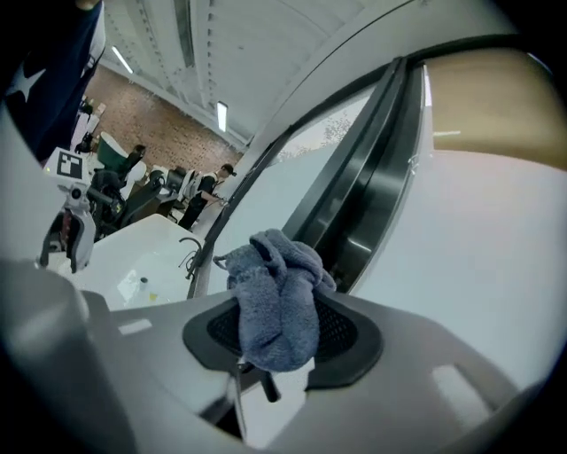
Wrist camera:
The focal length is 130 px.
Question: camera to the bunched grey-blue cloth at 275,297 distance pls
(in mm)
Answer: ~81 millimetres.

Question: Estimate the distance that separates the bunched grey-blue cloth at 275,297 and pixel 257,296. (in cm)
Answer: ~1.2 centimetres.

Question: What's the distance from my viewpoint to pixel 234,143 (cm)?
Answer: ~342.7 centimetres.

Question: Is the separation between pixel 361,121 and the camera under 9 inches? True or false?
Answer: False.

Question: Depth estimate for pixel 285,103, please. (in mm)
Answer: ~1532 millimetres.

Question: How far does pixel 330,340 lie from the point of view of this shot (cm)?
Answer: ~7.2 centimetres.

